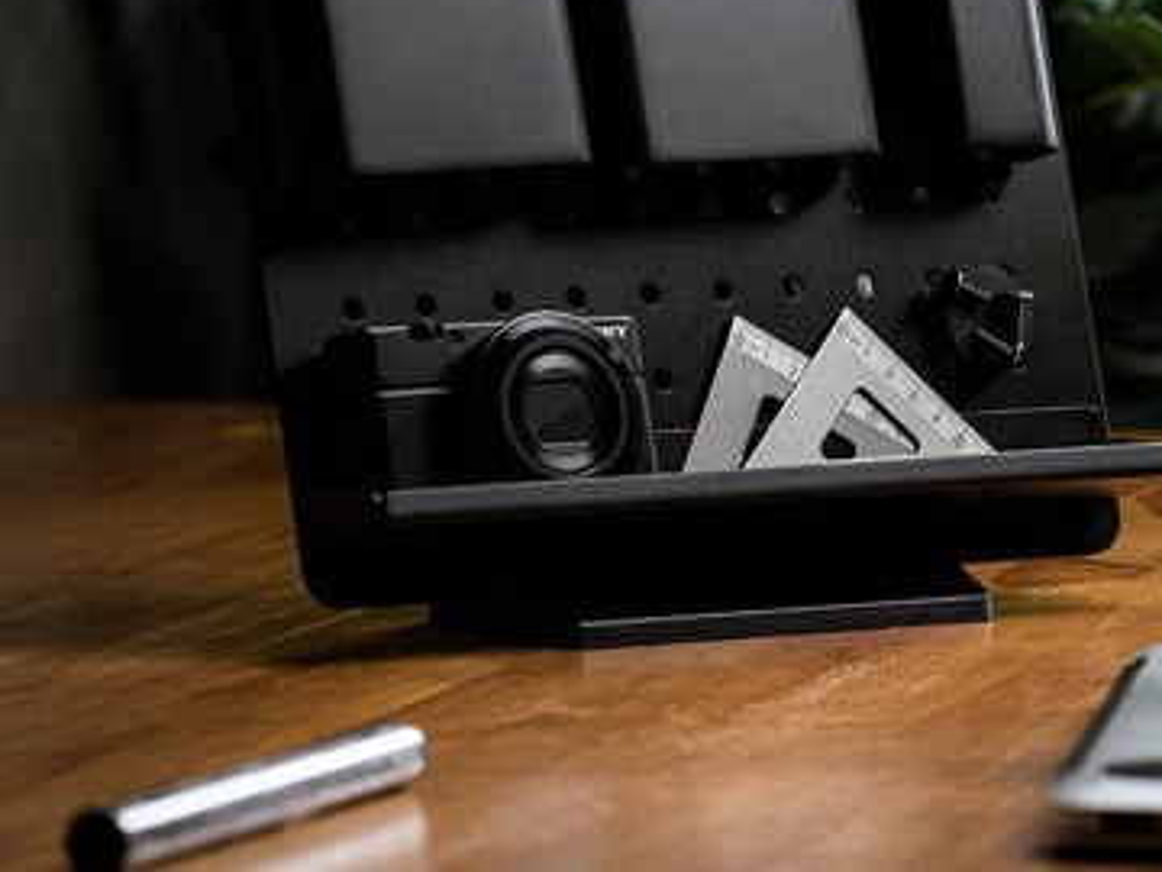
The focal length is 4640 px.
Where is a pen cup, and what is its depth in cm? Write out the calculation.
Position in the image: (401, 40)
Endpoints: (230, 27), (572, 53)
Apparent size = sqrt((572 - 230)^2 + (53 - 27)^2) = 343 px
True size: about 11.8 cm
Distance from the camera = focal length * true size / apparent size = 4640 * 11.8 / 343 = 159.6 cm
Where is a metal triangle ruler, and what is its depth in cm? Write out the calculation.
Position in the image: (866, 382)
Endpoints: (779, 408), (979, 434)
Apparent size = sqrt((979 - 779)^2 + (434 - 408)^2) = 202 px
True size: about 7.1 cm
Distance from the camera = focal length * true size / apparent size = 4640 * 7.1 / 202 = 163.1 cm
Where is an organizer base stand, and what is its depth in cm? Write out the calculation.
Position in the image: (740, 608)
Endpoints: (443, 628), (986, 589)
Apparent size = sqrt((986 - 443)^2 + (628 - 589)^2) = 544 px
True size: about 18.9 cm
Distance from the camera = focal length * true size / apparent size = 4640 * 18.9 / 544 = 161.2 cm
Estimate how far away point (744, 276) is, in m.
1.65
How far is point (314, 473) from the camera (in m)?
1.60
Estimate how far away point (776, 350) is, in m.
1.64
